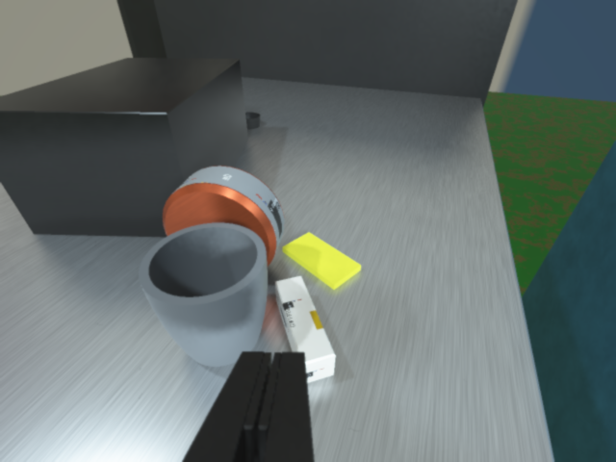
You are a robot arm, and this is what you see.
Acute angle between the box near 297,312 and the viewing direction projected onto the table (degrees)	18 degrees
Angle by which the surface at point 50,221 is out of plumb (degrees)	0 degrees
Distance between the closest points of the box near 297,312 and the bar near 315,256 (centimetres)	2.2 centimetres
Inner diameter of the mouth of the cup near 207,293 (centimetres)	5.7 centimetres
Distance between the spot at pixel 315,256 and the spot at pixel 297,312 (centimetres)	7.5 centimetres
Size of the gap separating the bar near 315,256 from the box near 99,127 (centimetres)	8.2 centimetres
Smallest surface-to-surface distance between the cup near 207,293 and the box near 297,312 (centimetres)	1.1 centimetres
